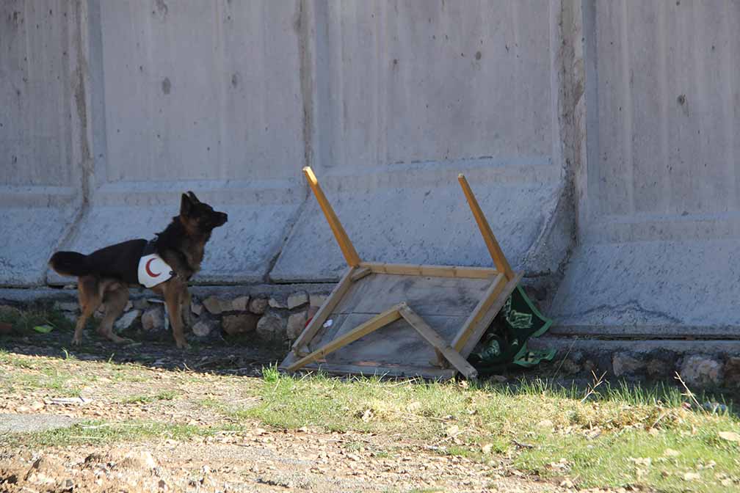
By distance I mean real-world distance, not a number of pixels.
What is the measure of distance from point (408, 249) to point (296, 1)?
303 centimetres

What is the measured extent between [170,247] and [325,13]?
2598mm

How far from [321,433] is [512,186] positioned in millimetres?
5714

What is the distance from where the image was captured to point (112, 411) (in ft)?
41.2

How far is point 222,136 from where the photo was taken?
19.9 metres

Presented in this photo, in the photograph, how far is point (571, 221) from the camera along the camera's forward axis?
16.2 m

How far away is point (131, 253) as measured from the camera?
17625 millimetres

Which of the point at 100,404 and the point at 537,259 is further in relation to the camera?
the point at 537,259

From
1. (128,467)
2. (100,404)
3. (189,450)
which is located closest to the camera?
(128,467)

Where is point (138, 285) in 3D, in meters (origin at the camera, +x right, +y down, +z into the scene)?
(-1.89, 0.32, 17.80)

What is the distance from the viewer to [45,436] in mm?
10836

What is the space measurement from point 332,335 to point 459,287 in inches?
39.5

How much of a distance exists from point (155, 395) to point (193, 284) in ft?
17.9

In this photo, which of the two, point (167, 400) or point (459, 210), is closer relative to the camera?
point (167, 400)

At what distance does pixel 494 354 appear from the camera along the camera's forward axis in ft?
47.9

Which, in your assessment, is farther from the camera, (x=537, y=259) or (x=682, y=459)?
(x=537, y=259)

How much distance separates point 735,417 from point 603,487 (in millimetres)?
2551

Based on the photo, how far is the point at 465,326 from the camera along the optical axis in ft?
46.5

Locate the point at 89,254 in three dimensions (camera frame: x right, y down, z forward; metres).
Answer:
(-2.39, 0.07, 18.53)

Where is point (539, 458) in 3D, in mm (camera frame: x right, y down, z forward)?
(776, 974, 9984)

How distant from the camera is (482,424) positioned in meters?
11.4

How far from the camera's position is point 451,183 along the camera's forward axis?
17.4 metres

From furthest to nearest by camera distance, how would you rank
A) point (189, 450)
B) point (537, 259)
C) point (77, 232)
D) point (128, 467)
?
point (77, 232) → point (537, 259) → point (189, 450) → point (128, 467)
